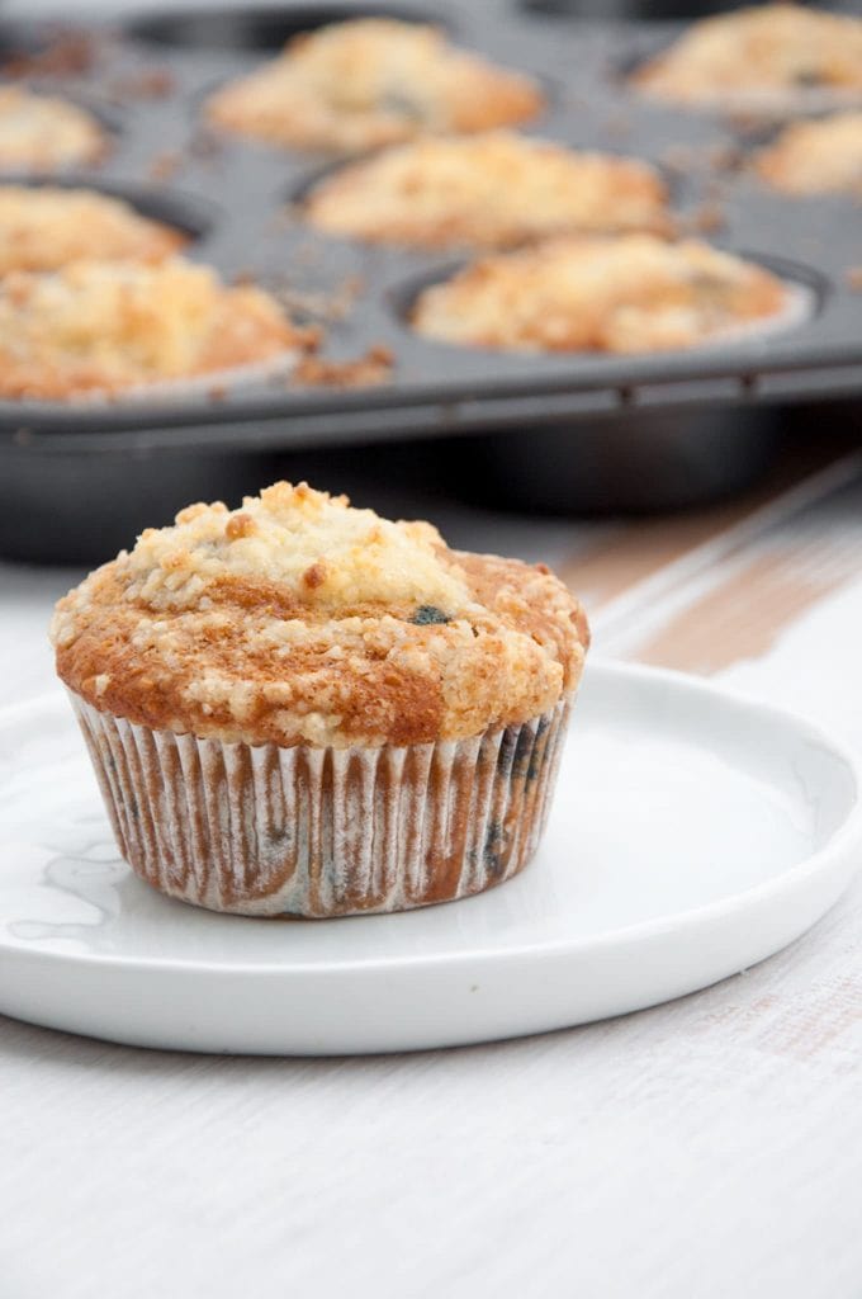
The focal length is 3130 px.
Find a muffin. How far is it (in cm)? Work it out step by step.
Pixel: (321, 704)
Opposite edges: (60, 672), (562, 732)
Span in pixels = √((562 - 60)² + (732 - 672)²) = 506 px
Real span ≈ 7.1 cm
Depth = focal length × real span / span in pixels = 3130 × 7.1 / 506 = 43.9 cm
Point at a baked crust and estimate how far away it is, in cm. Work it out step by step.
Pixel: (317, 628)
Opposite edges: (56, 619), (586, 639)
Span in pixels = √((586 - 56)² + (639 - 619)²) = 530 px
Real span ≈ 7.5 cm
Depth = focal length × real span / span in pixels = 3130 × 7.5 / 530 = 44.3 cm
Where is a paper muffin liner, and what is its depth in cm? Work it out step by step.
Pixel: (325, 815)
Opposite edges: (110, 815), (546, 815)
Span in pixels = 546 - 110 = 436 px
Real span ≈ 6.1 cm
Depth = focal length × real span / span in pixels = 3130 × 6.1 / 436 = 43.8 cm
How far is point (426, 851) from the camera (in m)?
0.443
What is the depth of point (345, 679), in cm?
43.0
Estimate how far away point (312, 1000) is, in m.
0.406
